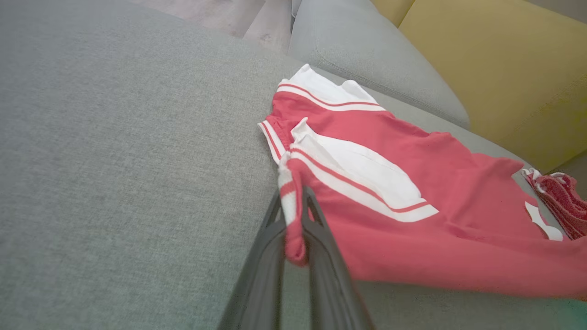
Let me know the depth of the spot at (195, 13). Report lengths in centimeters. 123.5
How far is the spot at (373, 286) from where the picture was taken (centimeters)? 16.3
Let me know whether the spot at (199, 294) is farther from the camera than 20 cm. no
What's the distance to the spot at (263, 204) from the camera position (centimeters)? 16.9
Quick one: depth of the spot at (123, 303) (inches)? 4.5
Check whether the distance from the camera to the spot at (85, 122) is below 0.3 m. yes
